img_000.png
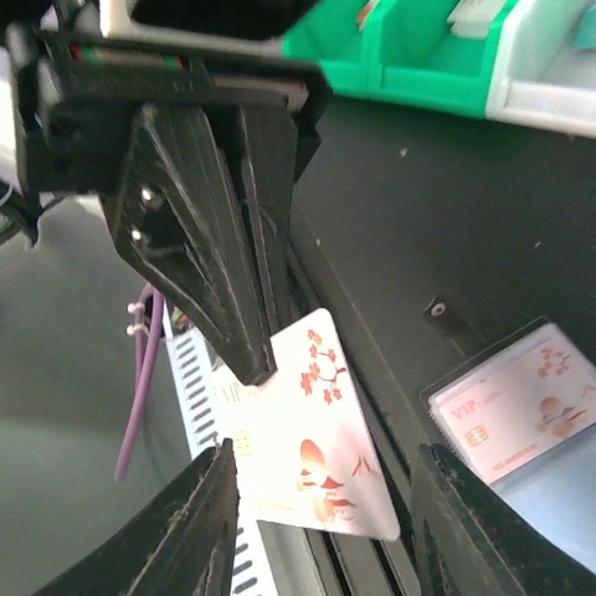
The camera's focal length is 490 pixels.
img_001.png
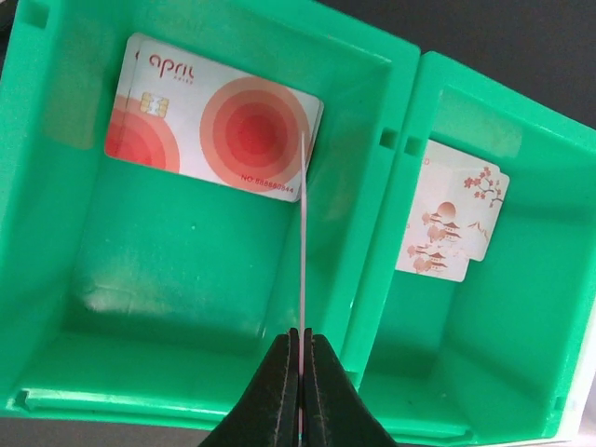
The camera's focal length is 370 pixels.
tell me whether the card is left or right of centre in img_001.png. left
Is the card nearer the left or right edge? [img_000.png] right
